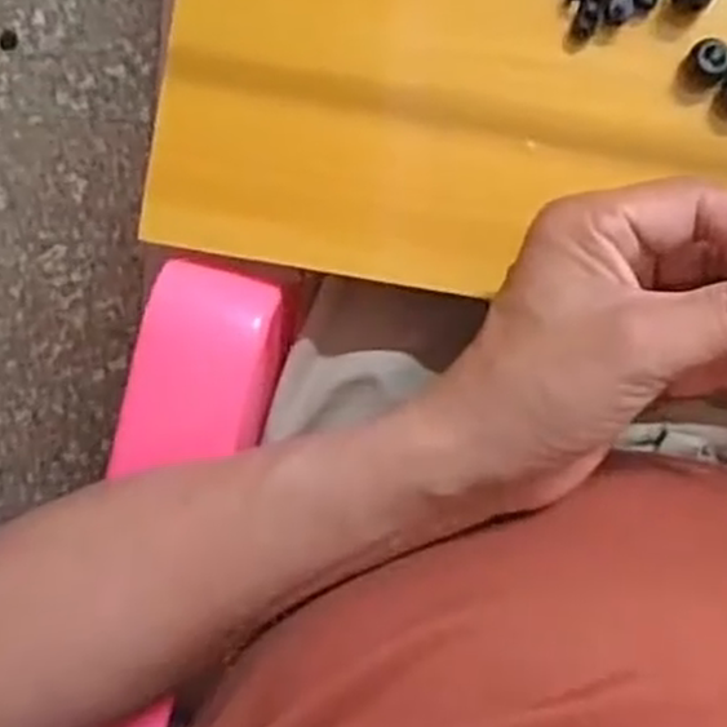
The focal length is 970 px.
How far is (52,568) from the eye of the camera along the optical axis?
0.340m

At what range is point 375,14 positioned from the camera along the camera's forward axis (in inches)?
14.68

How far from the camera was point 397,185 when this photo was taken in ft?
1.231

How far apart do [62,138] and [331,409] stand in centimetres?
59.5

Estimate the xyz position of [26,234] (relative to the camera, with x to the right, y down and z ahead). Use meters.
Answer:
(-0.304, -0.116, 0.880)

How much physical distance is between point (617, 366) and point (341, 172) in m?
0.140

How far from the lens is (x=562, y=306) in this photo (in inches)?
11.78

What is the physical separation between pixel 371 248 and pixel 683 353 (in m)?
0.132

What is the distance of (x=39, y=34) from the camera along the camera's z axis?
2.897 feet

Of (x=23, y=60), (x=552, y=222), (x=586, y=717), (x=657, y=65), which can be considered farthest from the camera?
(x=23, y=60)

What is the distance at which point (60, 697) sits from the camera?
33.8cm

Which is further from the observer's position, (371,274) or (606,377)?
(371,274)

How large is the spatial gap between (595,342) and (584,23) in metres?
0.138

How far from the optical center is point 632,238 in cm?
30.8

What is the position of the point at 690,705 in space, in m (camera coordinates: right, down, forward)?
(0.096, 0.101, 0.285)

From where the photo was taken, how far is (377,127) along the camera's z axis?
37.5cm

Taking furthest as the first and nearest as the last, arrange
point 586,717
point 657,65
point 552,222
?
point 657,65 > point 552,222 > point 586,717

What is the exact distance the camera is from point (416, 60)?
1.223ft

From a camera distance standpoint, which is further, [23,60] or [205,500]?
[23,60]

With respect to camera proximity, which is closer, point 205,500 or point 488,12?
point 205,500

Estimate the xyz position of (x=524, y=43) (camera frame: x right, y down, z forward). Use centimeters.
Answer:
(6.0, -11.9, 36.7)

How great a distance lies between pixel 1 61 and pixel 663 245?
2.477ft
